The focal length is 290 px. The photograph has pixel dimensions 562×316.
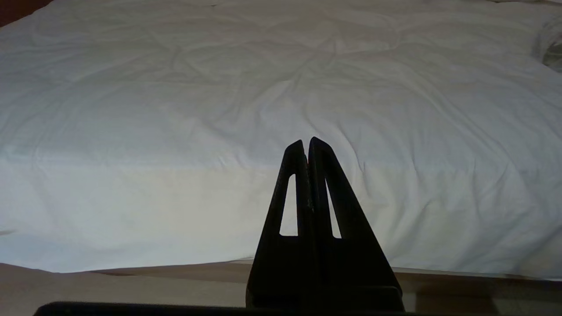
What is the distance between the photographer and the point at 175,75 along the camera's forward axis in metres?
0.50

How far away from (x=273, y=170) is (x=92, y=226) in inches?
13.24

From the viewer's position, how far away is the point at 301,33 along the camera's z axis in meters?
0.62

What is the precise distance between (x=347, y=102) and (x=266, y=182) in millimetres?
168

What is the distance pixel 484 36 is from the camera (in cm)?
57.6

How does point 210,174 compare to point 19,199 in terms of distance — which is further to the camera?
point 19,199

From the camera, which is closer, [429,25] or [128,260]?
[128,260]

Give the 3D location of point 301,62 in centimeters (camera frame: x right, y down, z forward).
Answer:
(3.4, -17.8, 51.4)

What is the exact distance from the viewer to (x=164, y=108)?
1.421 feet

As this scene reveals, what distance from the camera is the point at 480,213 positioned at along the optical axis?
39.5 cm

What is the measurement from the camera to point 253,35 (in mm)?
625

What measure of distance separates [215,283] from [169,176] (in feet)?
1.66

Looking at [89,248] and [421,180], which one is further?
[89,248]

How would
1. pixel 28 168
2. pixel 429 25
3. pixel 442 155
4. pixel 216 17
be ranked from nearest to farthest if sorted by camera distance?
pixel 442 155, pixel 28 168, pixel 429 25, pixel 216 17

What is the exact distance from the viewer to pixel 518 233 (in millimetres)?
409

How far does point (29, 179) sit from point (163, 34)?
394 mm

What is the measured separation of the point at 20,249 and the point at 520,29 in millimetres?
1094

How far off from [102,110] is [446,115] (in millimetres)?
512

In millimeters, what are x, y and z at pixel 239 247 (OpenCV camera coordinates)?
(-72, 141, 475)

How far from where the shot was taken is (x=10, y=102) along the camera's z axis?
0.46 meters

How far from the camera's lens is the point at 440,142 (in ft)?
1.25

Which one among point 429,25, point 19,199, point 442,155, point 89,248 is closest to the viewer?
point 442,155

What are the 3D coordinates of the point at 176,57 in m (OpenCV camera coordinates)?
(-0.205, -0.202, 0.549)
